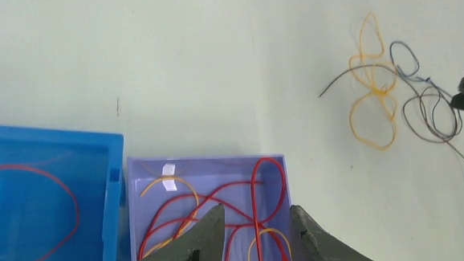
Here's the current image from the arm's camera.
<question>For lining up with the purple bin seen at <205, 174>, which lateral direction is correct for the gripper?</question>
<answer>left</answer>
<question>Suppose the gripper slides to the right. Is it moving away from the blue bin seen at <58, 174>? Reply YES or NO.</question>
<answer>YES</answer>
<question>Determine whether a 10 cm forward translation of the gripper moves the fingertips beyond the point level with the purple bin seen at <205, 174>. Reply YES or NO.</question>
<answer>NO</answer>
